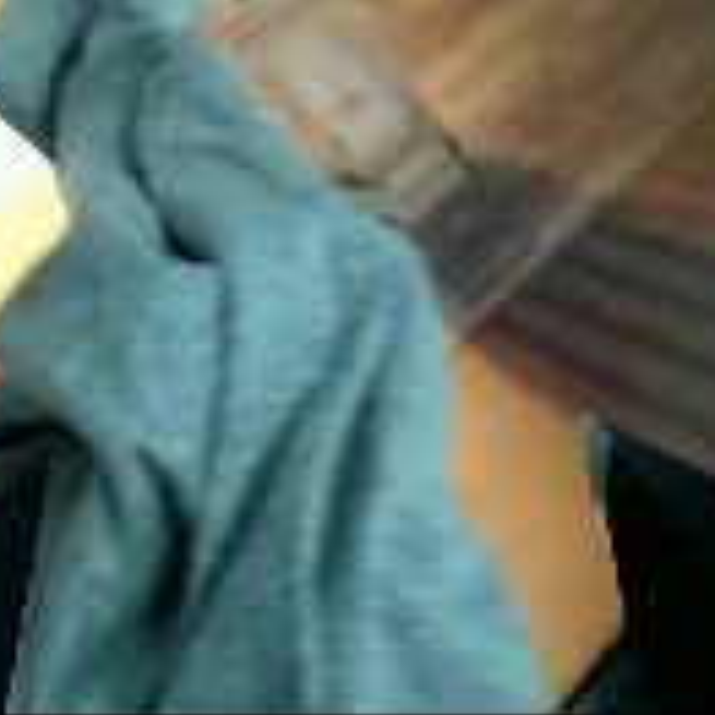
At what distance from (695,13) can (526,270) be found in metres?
0.175

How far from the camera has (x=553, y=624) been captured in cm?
55.0

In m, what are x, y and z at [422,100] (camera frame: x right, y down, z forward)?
(0.028, -0.110, 0.557)

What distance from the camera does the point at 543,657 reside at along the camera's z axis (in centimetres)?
54.4

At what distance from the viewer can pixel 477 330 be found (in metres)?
0.553

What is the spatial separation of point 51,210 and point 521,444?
217 millimetres

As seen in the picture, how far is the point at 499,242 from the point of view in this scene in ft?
1.855

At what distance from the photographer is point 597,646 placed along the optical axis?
1.838 feet

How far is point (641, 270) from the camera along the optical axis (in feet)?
1.973

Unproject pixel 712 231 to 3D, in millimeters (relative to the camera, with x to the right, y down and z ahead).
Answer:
(168, -60, 624)

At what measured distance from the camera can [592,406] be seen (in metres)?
0.577

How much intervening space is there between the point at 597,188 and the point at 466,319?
0.098m

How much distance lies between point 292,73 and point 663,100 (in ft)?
0.641

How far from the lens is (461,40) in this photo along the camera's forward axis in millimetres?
570

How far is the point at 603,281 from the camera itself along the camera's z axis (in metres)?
0.589

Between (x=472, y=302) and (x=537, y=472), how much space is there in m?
0.076

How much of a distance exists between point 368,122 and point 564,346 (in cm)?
13.0

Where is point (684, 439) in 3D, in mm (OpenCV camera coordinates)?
(147, 37, 599)
